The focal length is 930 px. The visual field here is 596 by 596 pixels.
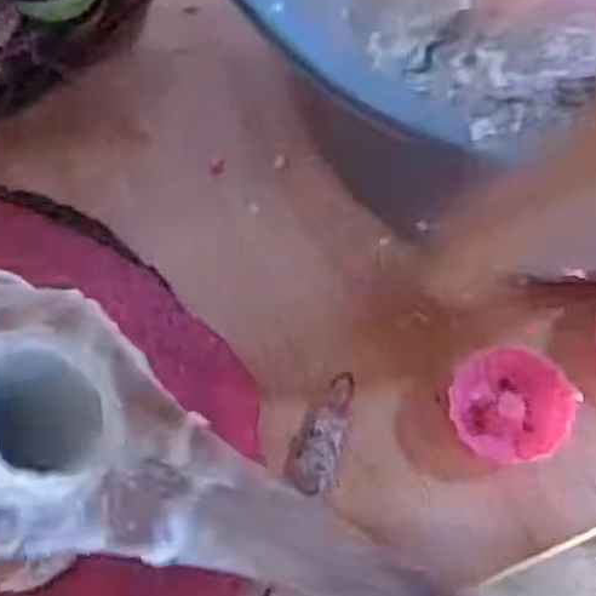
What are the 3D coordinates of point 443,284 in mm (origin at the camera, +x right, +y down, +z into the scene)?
(82, -8, 524)

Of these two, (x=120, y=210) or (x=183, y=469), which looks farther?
(x=120, y=210)

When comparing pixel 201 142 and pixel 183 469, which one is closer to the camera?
pixel 183 469

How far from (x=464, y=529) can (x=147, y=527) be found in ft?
0.894

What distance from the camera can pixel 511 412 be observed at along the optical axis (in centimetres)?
48.1

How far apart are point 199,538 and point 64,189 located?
0.349 m

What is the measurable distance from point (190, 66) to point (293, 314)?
18.0cm

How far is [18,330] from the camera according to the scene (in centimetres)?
23.8

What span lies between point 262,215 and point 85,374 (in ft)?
1.045

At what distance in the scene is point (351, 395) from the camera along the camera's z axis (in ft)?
1.626

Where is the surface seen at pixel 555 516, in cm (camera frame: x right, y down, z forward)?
(13.1, 11.2, 47.0)

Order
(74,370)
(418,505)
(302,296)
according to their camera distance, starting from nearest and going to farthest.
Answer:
(74,370), (418,505), (302,296)

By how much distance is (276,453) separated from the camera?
483 mm

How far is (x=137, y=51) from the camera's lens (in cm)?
59.9

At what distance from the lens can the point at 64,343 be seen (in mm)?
244

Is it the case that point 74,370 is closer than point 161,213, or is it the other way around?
point 74,370

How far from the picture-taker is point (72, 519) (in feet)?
0.749

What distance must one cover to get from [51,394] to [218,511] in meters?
0.056

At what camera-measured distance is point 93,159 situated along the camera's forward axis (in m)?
0.563

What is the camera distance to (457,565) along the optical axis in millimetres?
469

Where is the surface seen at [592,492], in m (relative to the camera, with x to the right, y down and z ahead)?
(0.151, 0.099, 0.472)

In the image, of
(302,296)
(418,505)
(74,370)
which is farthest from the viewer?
(302,296)

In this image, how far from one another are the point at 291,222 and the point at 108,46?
169 mm
